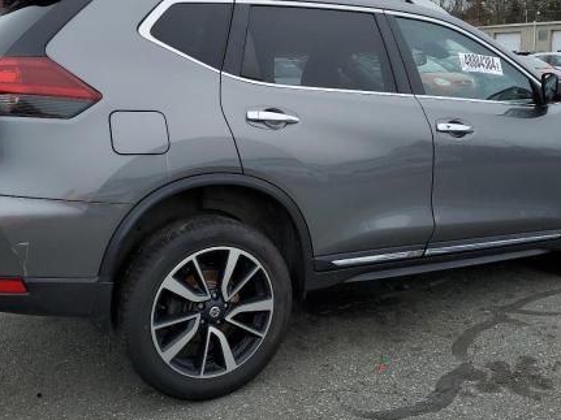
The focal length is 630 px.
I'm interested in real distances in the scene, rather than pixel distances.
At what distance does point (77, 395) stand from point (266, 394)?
2.77 ft

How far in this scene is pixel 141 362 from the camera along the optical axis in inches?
104

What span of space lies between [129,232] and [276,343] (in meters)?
0.88

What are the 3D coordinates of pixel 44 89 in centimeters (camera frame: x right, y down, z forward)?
(-89, -46, 240)

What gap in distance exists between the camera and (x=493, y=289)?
4057 millimetres

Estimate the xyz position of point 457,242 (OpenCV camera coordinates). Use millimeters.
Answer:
(958, 176, 3405)

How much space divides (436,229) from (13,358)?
88.6 inches

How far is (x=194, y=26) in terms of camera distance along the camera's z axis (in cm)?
272

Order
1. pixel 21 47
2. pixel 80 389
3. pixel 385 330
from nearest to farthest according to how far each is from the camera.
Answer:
pixel 21 47 → pixel 80 389 → pixel 385 330

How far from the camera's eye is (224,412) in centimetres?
273

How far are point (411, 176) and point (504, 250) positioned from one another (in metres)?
0.90

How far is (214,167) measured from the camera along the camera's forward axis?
8.62 feet

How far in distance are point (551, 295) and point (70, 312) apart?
2.86m

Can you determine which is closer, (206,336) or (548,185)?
(206,336)

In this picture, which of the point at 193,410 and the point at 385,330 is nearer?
the point at 193,410

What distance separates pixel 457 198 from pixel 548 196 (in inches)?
28.4

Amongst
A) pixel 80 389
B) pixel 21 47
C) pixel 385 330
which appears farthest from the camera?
pixel 385 330

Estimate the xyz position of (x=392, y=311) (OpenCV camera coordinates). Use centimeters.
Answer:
(66, 60, 375)

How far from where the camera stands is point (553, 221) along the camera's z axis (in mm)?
3735

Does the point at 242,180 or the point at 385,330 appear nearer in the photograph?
the point at 242,180

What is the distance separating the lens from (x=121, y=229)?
2.51 meters

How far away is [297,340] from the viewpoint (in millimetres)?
3395

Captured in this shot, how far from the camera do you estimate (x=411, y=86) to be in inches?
127
